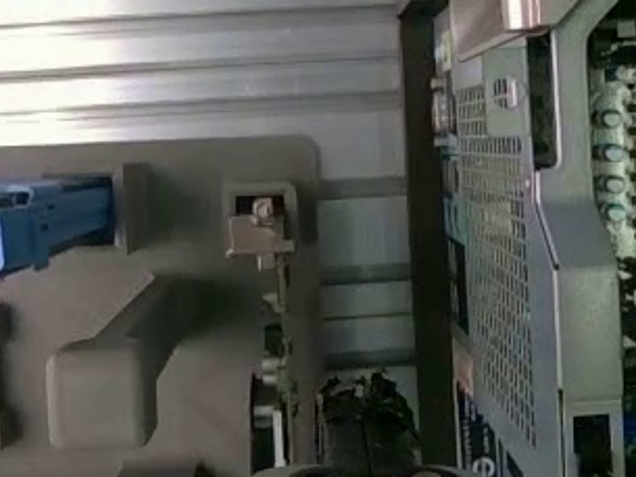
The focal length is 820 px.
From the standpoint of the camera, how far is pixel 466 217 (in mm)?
312

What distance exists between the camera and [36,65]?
358 millimetres

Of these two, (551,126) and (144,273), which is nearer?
(551,126)

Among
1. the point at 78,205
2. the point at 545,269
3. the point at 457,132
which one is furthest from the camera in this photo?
the point at 457,132

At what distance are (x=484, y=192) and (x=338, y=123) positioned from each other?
0.340 feet

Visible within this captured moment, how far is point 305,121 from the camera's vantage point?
1.188 feet

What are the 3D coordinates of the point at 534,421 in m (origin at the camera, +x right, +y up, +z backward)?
(0.061, -0.052, -0.237)

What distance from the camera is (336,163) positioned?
1.195 feet

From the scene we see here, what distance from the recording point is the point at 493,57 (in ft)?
0.705

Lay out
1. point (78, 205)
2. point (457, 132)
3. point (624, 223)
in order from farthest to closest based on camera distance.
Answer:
point (624, 223)
point (457, 132)
point (78, 205)

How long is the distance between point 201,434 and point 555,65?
0.236 m

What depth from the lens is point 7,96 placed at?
360 mm

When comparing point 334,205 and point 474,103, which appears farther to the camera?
point 334,205

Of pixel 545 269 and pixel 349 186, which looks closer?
pixel 545 269

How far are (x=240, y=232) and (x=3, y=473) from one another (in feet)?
0.663

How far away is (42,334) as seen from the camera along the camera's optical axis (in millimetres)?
365

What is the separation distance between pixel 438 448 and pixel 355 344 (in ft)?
0.188

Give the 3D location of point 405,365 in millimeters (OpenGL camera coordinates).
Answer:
(40, -57, -375)

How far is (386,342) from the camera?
0.374m

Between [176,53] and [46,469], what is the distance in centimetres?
19.3

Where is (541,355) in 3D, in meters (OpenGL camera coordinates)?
(0.060, -0.031, -0.223)

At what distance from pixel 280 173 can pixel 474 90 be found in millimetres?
109

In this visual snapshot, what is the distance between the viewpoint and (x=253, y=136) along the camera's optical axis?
358 millimetres
